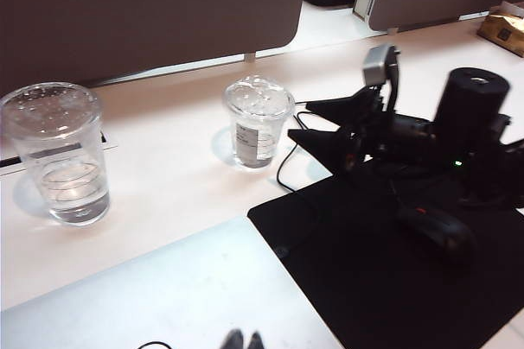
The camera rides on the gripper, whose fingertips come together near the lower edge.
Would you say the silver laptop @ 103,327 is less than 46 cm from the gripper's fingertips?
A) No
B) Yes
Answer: B
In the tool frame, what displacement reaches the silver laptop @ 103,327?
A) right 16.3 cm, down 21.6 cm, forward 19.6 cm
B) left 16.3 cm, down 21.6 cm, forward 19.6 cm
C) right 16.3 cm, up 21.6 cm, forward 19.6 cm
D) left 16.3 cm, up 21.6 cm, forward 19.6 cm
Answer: B
